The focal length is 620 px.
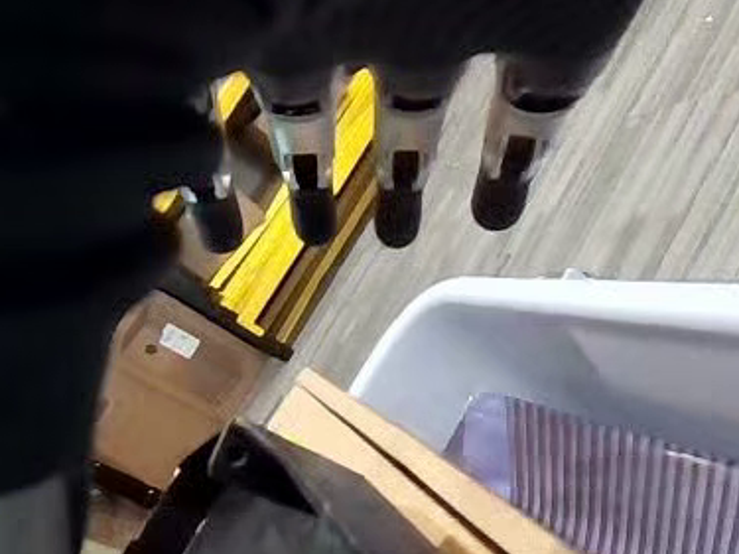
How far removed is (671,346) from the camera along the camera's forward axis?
22.1 centimetres

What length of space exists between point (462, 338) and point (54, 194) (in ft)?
0.95

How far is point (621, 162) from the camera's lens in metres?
1.09

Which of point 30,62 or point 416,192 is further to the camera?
point 416,192

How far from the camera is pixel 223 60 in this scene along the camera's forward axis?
0.207 feet

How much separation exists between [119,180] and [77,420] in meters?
0.03

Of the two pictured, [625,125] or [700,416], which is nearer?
[700,416]

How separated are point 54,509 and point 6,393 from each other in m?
0.03

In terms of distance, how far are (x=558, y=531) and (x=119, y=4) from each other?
0.821 ft

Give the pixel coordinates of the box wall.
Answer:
(690, 347)

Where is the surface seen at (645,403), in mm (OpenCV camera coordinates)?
(102, 47, 241)

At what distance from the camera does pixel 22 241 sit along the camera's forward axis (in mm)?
55

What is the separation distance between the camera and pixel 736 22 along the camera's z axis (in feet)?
3.52

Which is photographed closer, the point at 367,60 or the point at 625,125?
the point at 367,60

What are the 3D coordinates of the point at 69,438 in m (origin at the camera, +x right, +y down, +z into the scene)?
(-0.037, 0.020, 0.072)

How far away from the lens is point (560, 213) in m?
1.13

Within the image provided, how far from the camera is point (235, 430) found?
18.7 centimetres

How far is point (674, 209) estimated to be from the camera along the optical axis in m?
0.94
